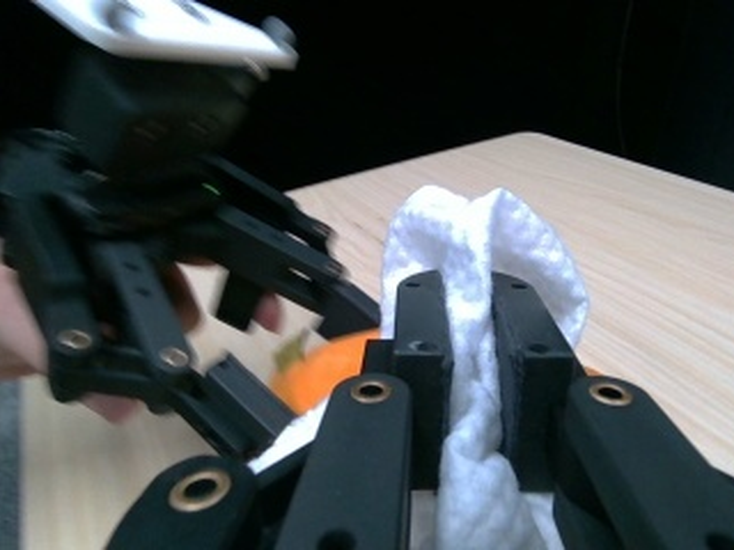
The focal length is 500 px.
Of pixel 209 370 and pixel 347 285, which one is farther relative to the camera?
pixel 347 285

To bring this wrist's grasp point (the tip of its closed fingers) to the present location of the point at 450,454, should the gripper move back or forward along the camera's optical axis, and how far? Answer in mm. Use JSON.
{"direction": "back", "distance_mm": 36}

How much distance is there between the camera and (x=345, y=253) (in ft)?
1.368

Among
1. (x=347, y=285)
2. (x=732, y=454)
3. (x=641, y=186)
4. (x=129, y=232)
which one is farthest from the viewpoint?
(x=641, y=186)

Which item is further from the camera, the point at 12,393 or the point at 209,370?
the point at 12,393

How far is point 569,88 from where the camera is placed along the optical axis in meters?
1.249

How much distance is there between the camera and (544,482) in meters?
0.076

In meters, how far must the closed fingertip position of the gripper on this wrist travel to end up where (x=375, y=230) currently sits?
0.341

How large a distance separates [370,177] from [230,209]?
1.266 feet

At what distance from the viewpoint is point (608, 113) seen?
54.72 inches

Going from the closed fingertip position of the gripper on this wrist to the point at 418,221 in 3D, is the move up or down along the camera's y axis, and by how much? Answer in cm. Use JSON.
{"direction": "up", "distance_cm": 1.9}

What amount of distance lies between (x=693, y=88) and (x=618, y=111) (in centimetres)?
25.2

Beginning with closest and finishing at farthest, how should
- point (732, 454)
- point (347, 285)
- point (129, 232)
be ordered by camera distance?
point (129, 232), point (347, 285), point (732, 454)

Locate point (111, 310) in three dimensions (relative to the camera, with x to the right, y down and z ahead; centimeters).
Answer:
(-7.4, 1.0, 15.2)

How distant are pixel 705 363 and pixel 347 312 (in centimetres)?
22.5

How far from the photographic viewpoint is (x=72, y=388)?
5.20 inches

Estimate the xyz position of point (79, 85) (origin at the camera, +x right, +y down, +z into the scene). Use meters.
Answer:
(-0.082, -0.054, 0.149)

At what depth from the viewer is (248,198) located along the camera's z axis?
201mm

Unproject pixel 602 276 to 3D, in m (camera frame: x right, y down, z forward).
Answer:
(0.176, 0.001, 0.358)

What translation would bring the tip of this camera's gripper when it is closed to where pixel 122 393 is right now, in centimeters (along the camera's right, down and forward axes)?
(-8.2, 2.4, 2.4)

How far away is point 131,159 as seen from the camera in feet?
0.538

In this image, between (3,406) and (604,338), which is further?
(3,406)

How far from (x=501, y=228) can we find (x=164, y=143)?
0.391ft

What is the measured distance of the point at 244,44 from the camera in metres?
0.168

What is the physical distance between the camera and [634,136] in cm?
148.4

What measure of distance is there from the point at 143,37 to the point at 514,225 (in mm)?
114

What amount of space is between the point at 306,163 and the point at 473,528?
82.7 centimetres
